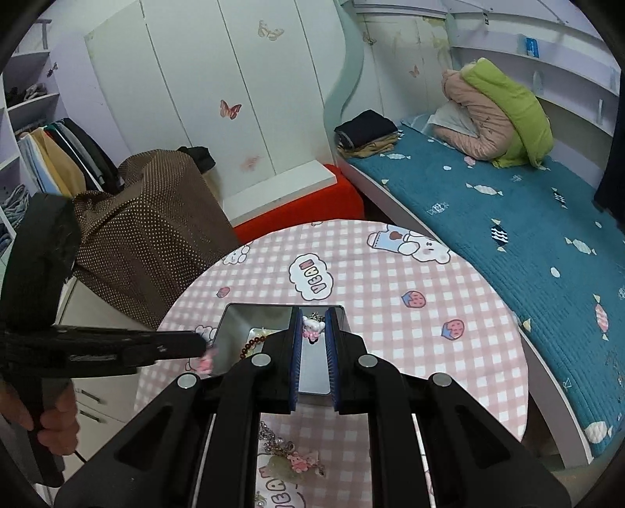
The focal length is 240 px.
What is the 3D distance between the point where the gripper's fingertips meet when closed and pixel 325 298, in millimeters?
202

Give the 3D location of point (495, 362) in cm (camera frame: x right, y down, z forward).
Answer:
(20.8, 12.3, 19.4)

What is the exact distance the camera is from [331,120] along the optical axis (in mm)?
1270

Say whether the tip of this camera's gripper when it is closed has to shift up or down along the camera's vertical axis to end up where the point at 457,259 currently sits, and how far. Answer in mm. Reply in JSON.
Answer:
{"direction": "up", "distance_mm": 29}

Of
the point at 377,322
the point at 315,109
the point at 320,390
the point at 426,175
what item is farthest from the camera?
the point at 315,109

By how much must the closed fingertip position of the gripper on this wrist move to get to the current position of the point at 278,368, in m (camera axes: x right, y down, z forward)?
(-0.012, 0.002, -0.054)

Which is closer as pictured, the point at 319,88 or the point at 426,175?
the point at 426,175

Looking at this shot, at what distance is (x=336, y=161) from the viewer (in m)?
1.437

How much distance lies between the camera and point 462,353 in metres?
0.219

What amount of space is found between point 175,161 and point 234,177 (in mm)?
536

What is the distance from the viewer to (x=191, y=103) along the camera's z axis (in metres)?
0.984

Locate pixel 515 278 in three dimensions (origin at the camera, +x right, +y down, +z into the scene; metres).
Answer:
(0.586, 0.068, 0.509)

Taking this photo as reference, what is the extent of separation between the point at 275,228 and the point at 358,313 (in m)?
0.972

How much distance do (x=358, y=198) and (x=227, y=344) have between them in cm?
114.8

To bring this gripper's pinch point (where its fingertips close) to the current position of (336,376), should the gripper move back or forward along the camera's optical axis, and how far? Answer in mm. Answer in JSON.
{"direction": "back", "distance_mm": 56}

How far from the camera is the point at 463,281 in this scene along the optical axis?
0.281m

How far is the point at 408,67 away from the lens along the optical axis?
1135mm

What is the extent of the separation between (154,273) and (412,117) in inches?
66.36

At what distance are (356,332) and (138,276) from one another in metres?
0.768

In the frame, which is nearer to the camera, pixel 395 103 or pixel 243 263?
pixel 243 263

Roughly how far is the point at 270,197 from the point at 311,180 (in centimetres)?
23.4

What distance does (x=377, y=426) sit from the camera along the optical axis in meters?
0.047

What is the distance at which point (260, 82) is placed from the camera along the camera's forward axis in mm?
1032

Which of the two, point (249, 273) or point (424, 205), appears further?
point (424, 205)

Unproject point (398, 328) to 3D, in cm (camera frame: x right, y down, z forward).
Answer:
(10.4, 8.9, 26.8)

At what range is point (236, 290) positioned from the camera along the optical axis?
1.259 ft

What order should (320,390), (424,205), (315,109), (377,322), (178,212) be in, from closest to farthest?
(320,390), (377,322), (178,212), (424,205), (315,109)
